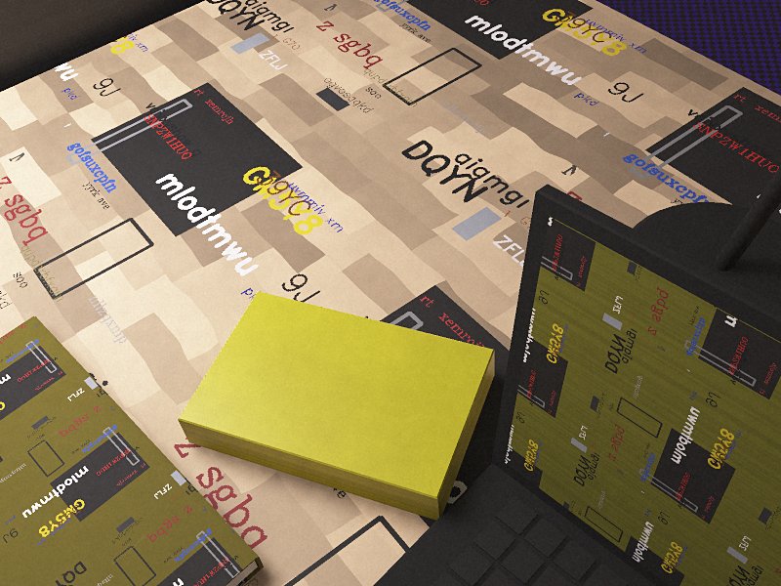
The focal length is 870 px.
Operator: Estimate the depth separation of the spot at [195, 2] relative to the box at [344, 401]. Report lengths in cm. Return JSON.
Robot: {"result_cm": 38.3}
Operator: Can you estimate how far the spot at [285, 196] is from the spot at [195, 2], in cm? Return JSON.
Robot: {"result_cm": 33.6}
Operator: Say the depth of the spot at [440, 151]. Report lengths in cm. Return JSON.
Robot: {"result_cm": 69.2}
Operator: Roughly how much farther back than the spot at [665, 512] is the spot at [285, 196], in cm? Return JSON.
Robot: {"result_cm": 26.7}
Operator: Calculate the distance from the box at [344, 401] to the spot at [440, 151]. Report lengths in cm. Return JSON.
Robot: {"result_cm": 26.1}
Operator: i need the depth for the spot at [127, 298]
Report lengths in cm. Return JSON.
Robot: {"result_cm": 61.9}
